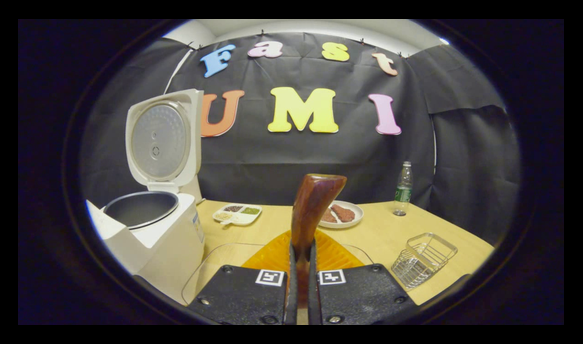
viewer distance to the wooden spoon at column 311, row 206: 8.4 cm
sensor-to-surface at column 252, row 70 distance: 61.9 cm
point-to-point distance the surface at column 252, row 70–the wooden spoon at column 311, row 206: 89.1 cm
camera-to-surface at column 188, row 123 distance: 20.9 cm
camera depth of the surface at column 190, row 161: 23.0 cm
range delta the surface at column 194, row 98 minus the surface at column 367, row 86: -44.4 cm
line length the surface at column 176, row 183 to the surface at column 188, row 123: 13.4 cm
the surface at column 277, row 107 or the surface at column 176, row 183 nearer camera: the surface at column 176, row 183
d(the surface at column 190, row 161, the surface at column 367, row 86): 93.8 cm
